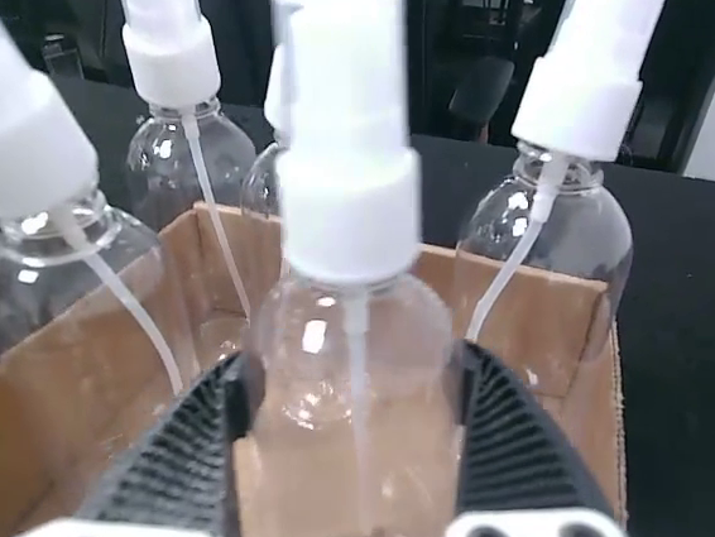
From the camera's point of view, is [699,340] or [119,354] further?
[699,340]

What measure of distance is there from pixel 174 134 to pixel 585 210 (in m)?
0.11

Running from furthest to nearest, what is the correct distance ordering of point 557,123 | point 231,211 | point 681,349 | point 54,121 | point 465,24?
point 465,24 → point 681,349 → point 231,211 → point 557,123 → point 54,121

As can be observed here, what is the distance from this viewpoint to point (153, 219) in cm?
17.5

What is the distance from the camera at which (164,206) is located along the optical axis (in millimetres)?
171

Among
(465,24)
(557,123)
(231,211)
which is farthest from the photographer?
(465,24)

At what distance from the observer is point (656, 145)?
1709 mm

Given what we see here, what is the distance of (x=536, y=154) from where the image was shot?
5.18 inches

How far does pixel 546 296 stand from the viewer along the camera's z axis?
148 mm

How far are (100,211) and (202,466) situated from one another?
55mm

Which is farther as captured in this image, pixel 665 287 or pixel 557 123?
pixel 665 287

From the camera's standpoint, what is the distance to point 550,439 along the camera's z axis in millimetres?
94

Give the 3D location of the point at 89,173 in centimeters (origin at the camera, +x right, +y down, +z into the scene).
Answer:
(-5.1, -1.8, 10.9)

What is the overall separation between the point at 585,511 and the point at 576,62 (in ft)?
0.29

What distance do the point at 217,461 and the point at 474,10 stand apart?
153.7 centimetres

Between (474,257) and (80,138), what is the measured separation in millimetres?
93

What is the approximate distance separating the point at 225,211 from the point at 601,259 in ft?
0.35

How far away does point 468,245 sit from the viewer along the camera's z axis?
14.9 centimetres

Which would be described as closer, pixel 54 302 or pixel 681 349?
pixel 54 302

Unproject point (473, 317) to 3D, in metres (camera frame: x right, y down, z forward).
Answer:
(0.031, 0.013, 0.154)

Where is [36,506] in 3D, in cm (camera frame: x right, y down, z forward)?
(-9.6, 7.1, 17.3)

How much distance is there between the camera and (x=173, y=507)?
8.4 centimetres

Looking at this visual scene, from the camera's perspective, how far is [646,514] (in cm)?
17.6
